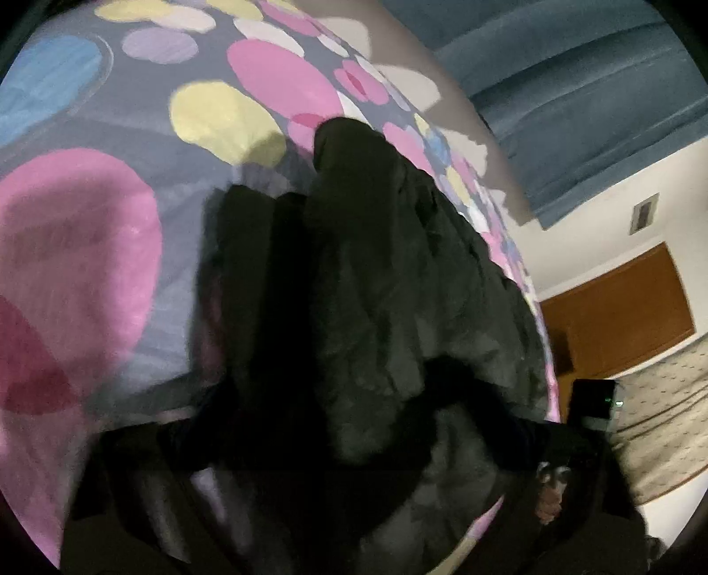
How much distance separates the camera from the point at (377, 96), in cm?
40

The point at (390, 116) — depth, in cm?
41

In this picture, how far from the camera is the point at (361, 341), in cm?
8

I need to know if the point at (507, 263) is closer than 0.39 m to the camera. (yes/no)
No

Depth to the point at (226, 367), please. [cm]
9

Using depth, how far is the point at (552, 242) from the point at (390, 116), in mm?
1564

